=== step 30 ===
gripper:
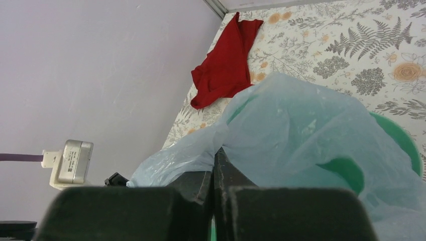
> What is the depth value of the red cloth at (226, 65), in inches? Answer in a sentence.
The depth is 26.5 inches.
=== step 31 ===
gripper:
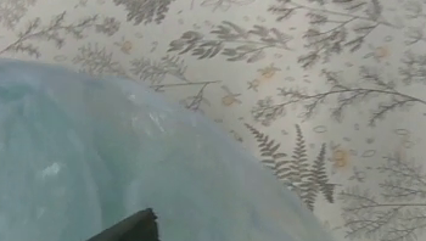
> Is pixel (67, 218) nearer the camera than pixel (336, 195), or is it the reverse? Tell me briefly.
Pixel (67, 218), by the look of it.
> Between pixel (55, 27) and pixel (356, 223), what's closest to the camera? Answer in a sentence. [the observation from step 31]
Pixel (356, 223) is nearer.
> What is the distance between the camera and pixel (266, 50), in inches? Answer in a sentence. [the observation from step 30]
Pixel (266, 50) sits about 25.1 inches away.
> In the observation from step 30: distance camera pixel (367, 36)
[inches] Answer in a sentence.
Pixel (367, 36) sits about 18.6 inches away.
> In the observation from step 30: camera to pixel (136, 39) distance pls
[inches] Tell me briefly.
26.9 inches or so.
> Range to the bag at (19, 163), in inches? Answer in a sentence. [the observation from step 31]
The camera is 7.1 inches from the bag at (19, 163).
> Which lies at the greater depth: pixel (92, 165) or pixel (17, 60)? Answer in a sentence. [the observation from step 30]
Pixel (92, 165) sits farther back.
